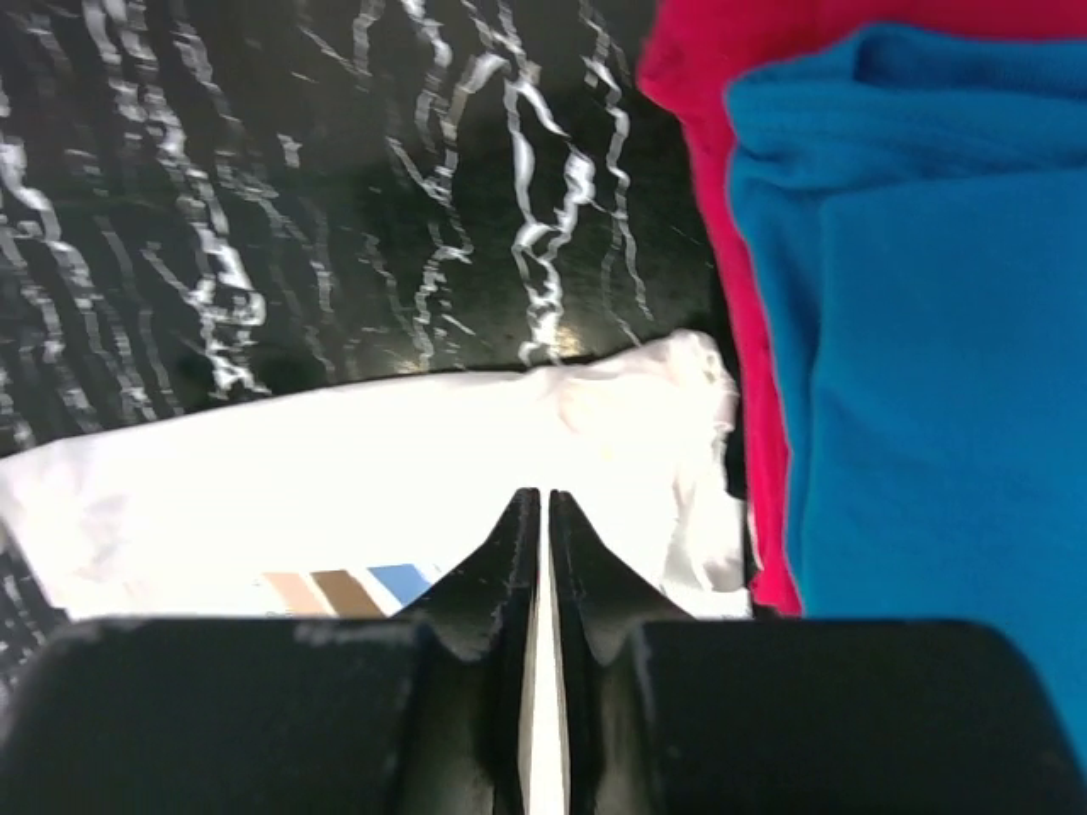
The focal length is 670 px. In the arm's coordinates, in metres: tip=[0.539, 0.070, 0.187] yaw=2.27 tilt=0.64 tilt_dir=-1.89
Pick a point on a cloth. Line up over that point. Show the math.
Cloth: pixel (907, 185)
Where the gripper would land: (680, 346)
Error right in the picture ≈ 0.069 m
Error up in the picture ≈ 0.066 m
Picture right, in the arm's axes = (cos(yaw), sin(yaw)) = (cos(2.27), sin(2.27)) = (-0.644, 0.765)
Picture up, in the arm's axes = (-sin(yaw), cos(yaw)) = (-0.765, -0.644)
Move = error right × picture right + error up × picture up = 0.069 × (-0.644, 0.765) + 0.066 × (-0.765, -0.644) = (-0.095, 0.010) m
Goal = tip + move = (0.539, 0.070) + (-0.095, 0.010) = (0.444, 0.080) m
Distance to move = √((-0.095)² + 0.010²) = 0.096 m
Already lined up (within 0.02 m)? 0.096 ≥ 0.02, so no
